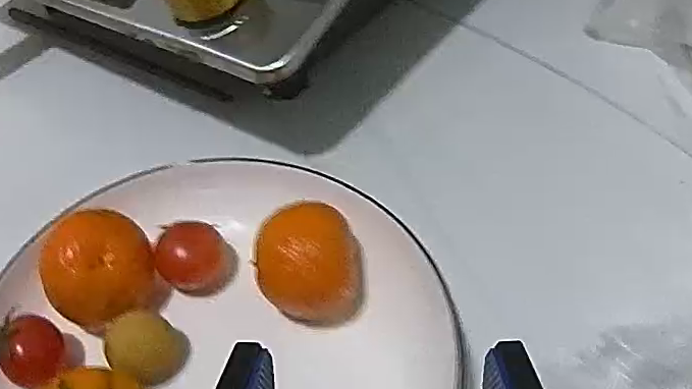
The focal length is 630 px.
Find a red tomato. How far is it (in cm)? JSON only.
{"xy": [27, 342], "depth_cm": 19.3}
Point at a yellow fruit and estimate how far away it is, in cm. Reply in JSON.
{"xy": [140, 342], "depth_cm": 19.8}
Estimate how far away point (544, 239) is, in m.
0.26
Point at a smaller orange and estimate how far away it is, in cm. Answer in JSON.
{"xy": [310, 268], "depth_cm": 20.7}
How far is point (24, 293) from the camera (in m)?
0.22
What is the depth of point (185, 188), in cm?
25.1
